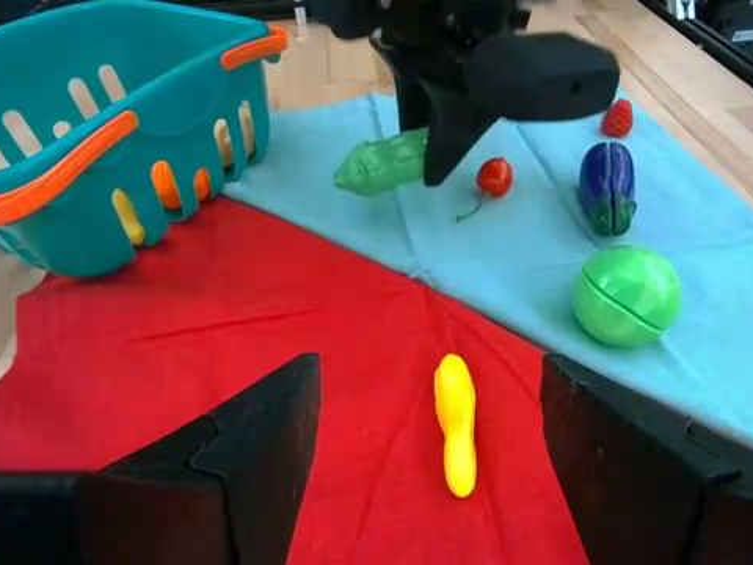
Query: I'm trying to tell which is farther from the camera, the small red tomato located at [493, 178] or the green apple located at [626, 294]. Tell me briefly.
Result: The small red tomato is the more distant one.
Query: Say the depth of the purple eggplant located at [606, 179]. (Unit: mm) A rough figure will do. Tell me briefly.
Result: Around 312 mm.
Query: Compared to 19 mm, is the purple eggplant located at [606, 179] wider? (yes/no)
Result: yes
Query: Please give distance of the green apple located at [626, 294] from the purple eggplant located at [606, 179]. (Unit: mm) A rough figure will do. Tell me briefly.
Result: Just about 108 mm.
